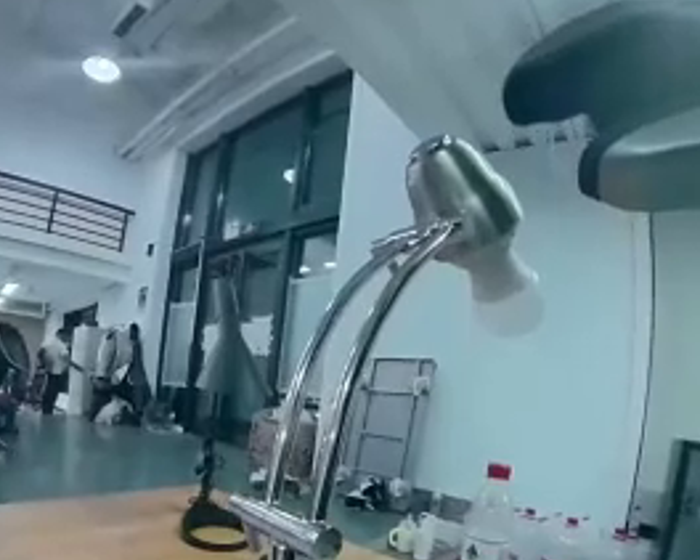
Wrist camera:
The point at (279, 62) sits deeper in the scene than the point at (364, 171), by 0.78 metres.
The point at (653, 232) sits 2.51 metres from the camera.
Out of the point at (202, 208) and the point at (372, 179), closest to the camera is the point at (372, 179).
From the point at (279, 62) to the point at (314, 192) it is 1.58 metres.
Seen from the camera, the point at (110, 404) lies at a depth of 4.41 metres.
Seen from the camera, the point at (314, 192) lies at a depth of 4.38 metres.
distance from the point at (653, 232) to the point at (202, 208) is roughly 4.90 metres
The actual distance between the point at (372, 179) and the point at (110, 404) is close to 4.08 metres.
